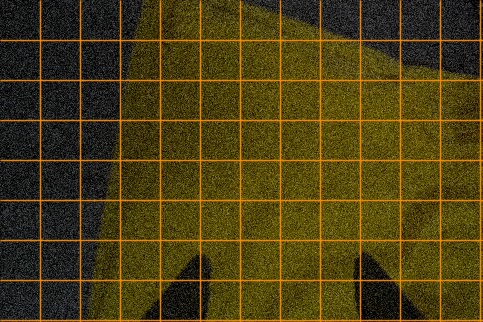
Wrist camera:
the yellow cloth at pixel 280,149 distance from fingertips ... 109 millimeters
